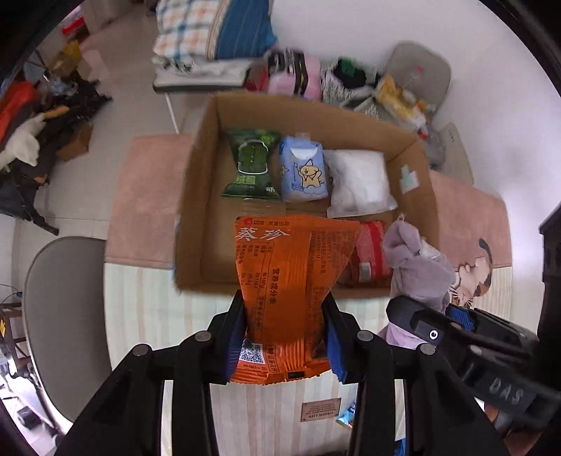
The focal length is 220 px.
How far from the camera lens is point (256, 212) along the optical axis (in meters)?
0.32

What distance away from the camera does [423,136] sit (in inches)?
31.64

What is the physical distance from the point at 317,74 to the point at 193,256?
0.87 metres

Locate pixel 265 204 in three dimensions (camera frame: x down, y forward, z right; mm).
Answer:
(-53, 329, -26)

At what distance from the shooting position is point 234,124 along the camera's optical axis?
0.980 ft

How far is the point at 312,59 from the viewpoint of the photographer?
2.358 ft

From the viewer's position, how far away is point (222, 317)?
9.0 cm

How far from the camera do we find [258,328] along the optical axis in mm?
97

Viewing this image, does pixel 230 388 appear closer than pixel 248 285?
No

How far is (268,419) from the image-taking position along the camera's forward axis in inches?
10.94

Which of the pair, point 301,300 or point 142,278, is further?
point 142,278

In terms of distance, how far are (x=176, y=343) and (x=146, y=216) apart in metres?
0.21

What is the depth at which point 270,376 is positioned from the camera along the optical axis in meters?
0.10

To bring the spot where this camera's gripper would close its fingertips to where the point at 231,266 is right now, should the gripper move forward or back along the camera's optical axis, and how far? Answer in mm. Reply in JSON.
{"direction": "forward", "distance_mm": 173}

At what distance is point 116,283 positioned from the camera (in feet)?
0.90

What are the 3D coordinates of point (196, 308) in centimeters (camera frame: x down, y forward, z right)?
(10.5, 29.4, -12.9)

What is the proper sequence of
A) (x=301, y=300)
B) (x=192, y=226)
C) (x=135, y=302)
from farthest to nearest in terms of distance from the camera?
1. (x=135, y=302)
2. (x=192, y=226)
3. (x=301, y=300)

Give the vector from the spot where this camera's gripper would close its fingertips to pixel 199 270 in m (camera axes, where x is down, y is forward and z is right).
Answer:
(0.010, 0.153, -0.115)

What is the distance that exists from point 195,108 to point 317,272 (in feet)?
4.70

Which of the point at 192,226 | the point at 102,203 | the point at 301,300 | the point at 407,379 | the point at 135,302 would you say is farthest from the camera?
the point at 102,203

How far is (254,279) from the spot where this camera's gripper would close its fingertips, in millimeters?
33

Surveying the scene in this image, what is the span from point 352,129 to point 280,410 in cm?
48.3

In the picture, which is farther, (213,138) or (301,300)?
(213,138)

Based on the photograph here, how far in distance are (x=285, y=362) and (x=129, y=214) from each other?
34.5 centimetres

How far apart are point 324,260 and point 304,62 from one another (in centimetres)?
98.2

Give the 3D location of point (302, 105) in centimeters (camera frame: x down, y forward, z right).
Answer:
(-18.4, 25.7, 2.8)

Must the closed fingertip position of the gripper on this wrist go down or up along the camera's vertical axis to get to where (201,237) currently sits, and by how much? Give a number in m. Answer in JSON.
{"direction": "up", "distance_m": 0.037}
